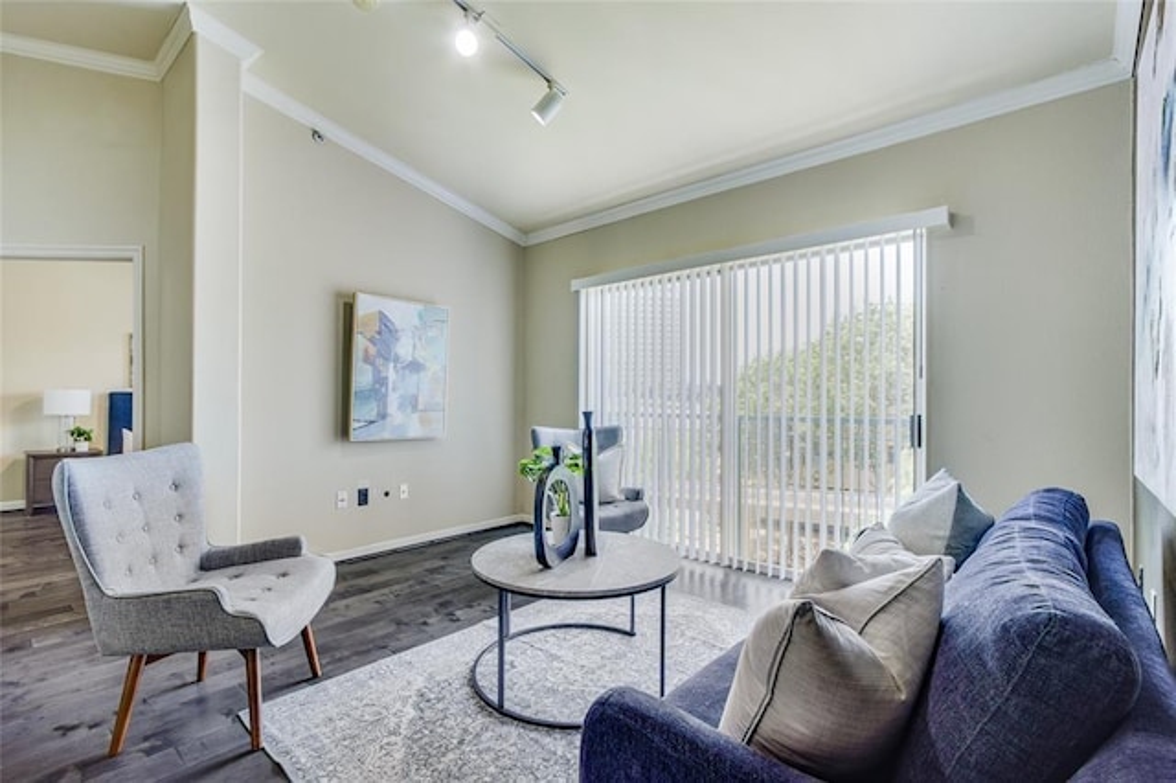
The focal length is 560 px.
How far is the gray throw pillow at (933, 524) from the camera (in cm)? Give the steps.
Edges: (907, 497), (966, 559)
Physical size ≈ 25.3 cm
Size in pixels = √((966 − 907)² + (559 − 497)²) = 86 px
Depth = focal length × physical size / size in pixels = 560 × 25.3 / 86 = 164.7 cm
